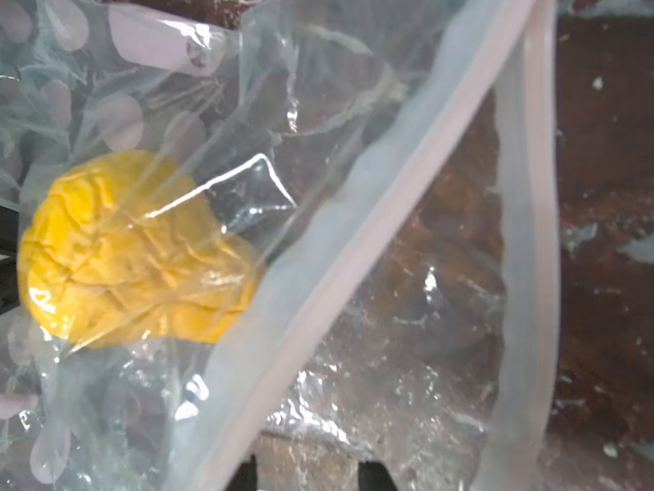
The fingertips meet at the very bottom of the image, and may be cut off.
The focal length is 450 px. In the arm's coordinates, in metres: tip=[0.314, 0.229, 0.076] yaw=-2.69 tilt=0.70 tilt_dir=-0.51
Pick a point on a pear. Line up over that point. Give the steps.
Pear: at (132, 250)
Spot straight below the gripper: (389, 407)
Error right in the picture ≈ -0.068 m
Error up in the picture ≈ 0.048 m
Picture right, in the arm's axes = (cos(yaw), sin(yaw)) = (cos(-2.69), sin(-2.69)) = (-0.900, -0.436)
Picture up, in the arm's axes = (-sin(yaw), cos(yaw)) = (0.436, -0.900)
Move = error right * picture right + error up * picture up = -0.068 * (-0.900, -0.436) + 0.048 * (0.436, -0.900) = (0.082, -0.014) m
New position = tip + move = (0.314, 0.229) + (0.082, -0.014) = (0.396, 0.215) m
Length of the move = sqrt(0.082^2 + (-0.014)^2) = 0.083 m
Already lined up (within 0.02 m)? 0.083 >= 0.02, so no
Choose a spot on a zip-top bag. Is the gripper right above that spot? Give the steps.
Zip-top bag: at (334, 63)
Spot straight below the gripper: (389, 407)
Error right in the picture ≈ -0.018 m
Error up in the picture ≈ 0.114 m
Picture right, in the arm's axes = (cos(yaw), sin(yaw)) = (cos(-2.69), sin(-2.69)) = (-0.900, -0.436)
Picture up, in the arm's axes = (-sin(yaw), cos(yaw)) = (0.436, -0.900)
Move = error right * picture right + error up * picture up = -0.018 * (-0.900, -0.436) + 0.114 * (0.436, -0.900) = (0.066, -0.095) m
New position = tip + move = (0.314, 0.229) + (0.066, -0.095) = (0.380, 0.134) m
Length of the move = sqrt(0.066^2 + (-0.095)^2) = 0.116 m
Lined up (within 0.02 m)? 0.116 >= 0.02, so no
